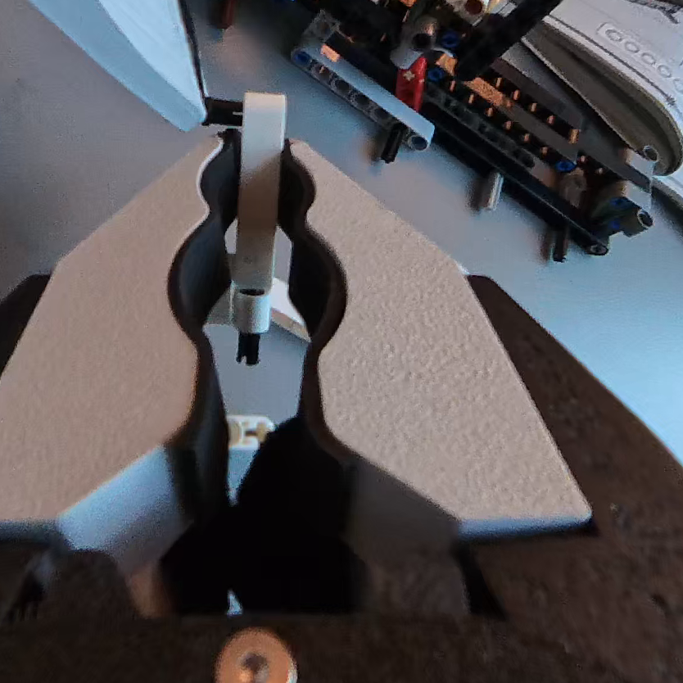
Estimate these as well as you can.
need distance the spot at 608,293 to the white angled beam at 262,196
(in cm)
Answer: 16.9 cm
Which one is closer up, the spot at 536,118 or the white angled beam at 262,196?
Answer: the white angled beam at 262,196
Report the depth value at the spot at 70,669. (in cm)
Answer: 5.3 cm
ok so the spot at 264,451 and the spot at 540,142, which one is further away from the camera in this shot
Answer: the spot at 540,142
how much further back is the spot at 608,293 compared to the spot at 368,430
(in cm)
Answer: 17.5 cm
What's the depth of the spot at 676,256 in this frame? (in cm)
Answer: 28.1 cm
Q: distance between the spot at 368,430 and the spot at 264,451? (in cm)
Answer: 8.9 cm
